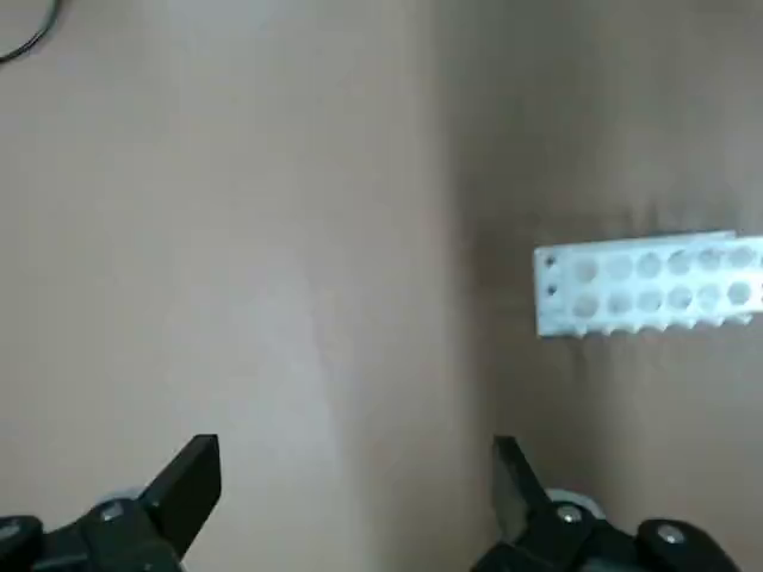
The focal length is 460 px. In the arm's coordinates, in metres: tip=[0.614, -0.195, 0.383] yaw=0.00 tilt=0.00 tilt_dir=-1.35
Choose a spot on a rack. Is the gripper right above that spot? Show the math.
Rack: at (650, 283)
Spot straight below the gripper: (381, 293)
Error right in the image ≈ 0.255 m
Error up in the image ≈ 0.023 m
Image right, in the arm's axes = (cos(yaw), sin(yaw)) = (cos(0.00), sin(0.00)) = (1.000, 0.000)
Image up, in the arm's axes = (-sin(yaw), cos(yaw)) = (0.000, 1.000)
Move = error right × image right + error up × image up = 0.255 × (1.000, 0.000) + 0.023 × (0.000, 1.000) = (0.255, 0.023) m
Goal = tip + move = (0.614, -0.195) + (0.255, 0.023) = (0.869, -0.172) m
Length of the move = √(0.255² + 0.023²) = 0.256 m
Lined up (within 0.02 m)? 0.256 ≥ 0.02, so no
